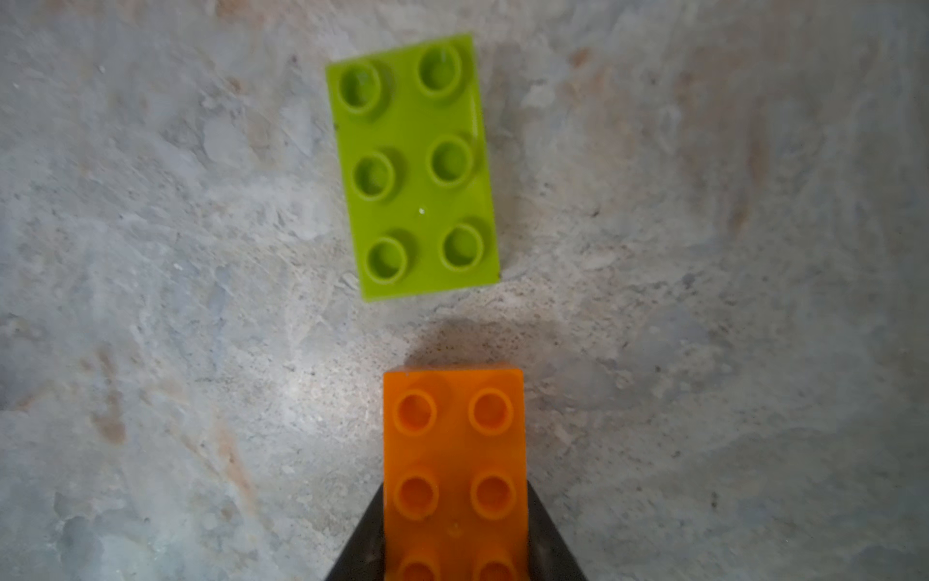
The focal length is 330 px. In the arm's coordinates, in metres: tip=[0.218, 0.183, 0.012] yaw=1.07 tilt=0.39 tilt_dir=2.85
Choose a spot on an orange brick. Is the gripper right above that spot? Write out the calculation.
Orange brick: pixel (453, 432)
Spot straight below the gripper: (452, 493)
Error right in the image ≈ 0.002 m
Error up in the image ≈ 0.025 m
Image right, in the arm's axes = (cos(yaw), sin(yaw)) = (cos(1.07), sin(1.07)) = (0.480, 0.877)
Image up, in the arm's axes = (-sin(yaw), cos(yaw)) = (-0.877, 0.480)
Move = error right × image right + error up × image up = 0.002 × (0.480, 0.877) + 0.025 × (-0.877, 0.480) = (-0.021, 0.014) m
New position = tip + move = (0.218, 0.183) + (-0.021, 0.014) = (0.197, 0.197) m
Distance to move = √((-0.021)² + 0.014²) = 0.025 m
Lined up (within 0.02 m)? 0.025 ≥ 0.02, so no
